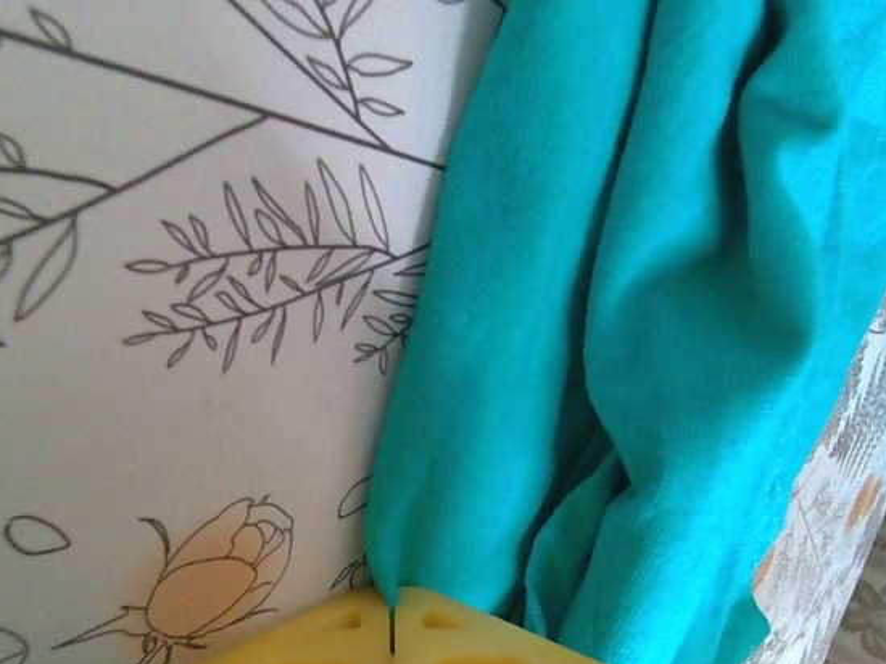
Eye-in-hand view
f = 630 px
### How should I move, left or right, to get my gripper in line with the teal cloth at (616, 307)? Answer in a sentence.
To reach the teal cloth at (616, 307), the hand has to go right.

### In this wrist-cam shot, should you move up or down to point straight at the teal cloth at (616, 307)? Answer in a sentence.
In the camera picture, the vertical way to aim at the teal cloth at (616, 307) is up.

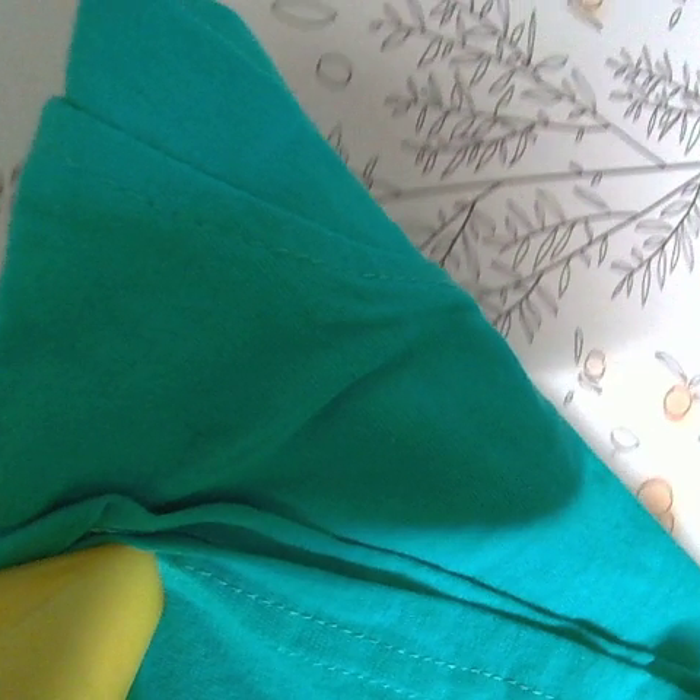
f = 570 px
### How should I move, left or right, to get my gripper in line with the teal t-shirt at (241, 365)? Answer in a sentence.
To reach the teal t-shirt at (241, 365), the hand has to go left.

### In this wrist-cam shot, should you move up or down to point straight at the teal t-shirt at (241, 365)? Answer in a sentence.
In the camera picture, the vertical way to aim at the teal t-shirt at (241, 365) is up.

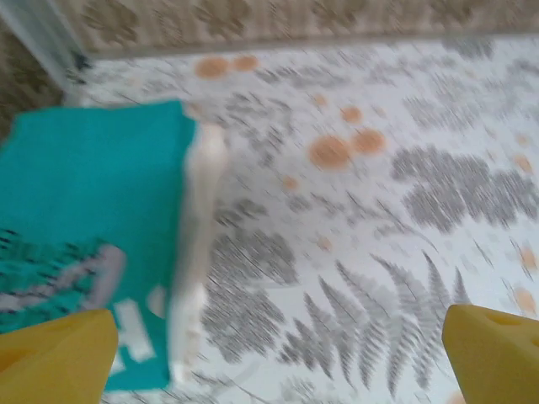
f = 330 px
### How should I move, left or right, to get my gripper in line with the folded teal t-shirt at (80, 198)? Answer in a sentence.
To reach the folded teal t-shirt at (80, 198), the hand has to go left.

